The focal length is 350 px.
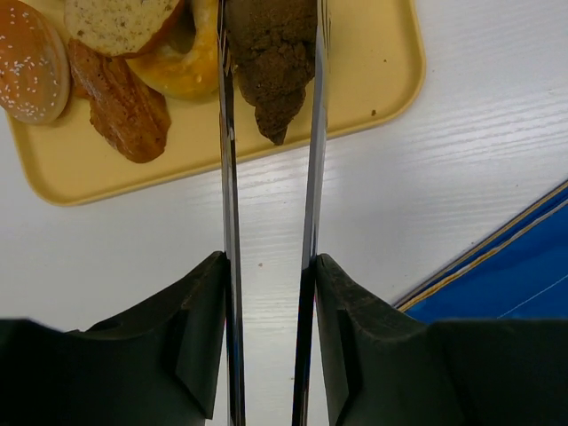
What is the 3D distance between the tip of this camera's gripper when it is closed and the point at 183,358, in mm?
79

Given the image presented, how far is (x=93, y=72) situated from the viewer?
22.7 centimetres

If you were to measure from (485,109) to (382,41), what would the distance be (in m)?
0.08

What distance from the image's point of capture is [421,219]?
236 mm

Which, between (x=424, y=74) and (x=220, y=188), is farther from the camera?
(x=220, y=188)

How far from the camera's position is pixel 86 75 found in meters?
0.23

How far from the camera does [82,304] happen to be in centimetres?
29.6

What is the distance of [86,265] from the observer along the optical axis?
0.952 ft

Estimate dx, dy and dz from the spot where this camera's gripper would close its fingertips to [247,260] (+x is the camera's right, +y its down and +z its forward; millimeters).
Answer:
(-24, 16, 114)

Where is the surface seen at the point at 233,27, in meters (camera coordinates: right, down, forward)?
(-0.027, -0.097, 0.176)

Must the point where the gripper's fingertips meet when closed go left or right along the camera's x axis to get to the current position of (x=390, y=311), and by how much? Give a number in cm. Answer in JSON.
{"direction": "right", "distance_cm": 3.0}

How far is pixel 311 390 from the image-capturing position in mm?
267

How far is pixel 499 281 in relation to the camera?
0.747 ft

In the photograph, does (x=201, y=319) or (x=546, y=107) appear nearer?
(x=201, y=319)

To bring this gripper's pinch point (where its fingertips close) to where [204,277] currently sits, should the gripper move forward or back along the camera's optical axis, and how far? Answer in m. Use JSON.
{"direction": "back", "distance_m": 0.043}

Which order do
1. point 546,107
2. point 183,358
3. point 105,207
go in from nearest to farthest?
1. point 183,358
2. point 546,107
3. point 105,207

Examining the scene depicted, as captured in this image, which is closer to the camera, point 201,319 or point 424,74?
point 201,319

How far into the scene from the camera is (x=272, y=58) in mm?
178

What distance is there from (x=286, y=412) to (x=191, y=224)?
0.545ft

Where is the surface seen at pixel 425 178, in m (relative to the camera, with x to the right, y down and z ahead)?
(0.093, -0.026, 0.232)

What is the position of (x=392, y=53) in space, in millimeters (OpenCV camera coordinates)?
(69, -107, 224)

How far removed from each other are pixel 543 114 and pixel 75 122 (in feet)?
1.09

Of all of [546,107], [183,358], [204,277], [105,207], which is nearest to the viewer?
[183,358]

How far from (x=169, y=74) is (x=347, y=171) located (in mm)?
132

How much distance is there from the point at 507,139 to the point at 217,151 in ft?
0.64

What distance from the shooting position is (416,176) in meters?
0.23

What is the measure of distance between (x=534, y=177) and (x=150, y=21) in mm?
250
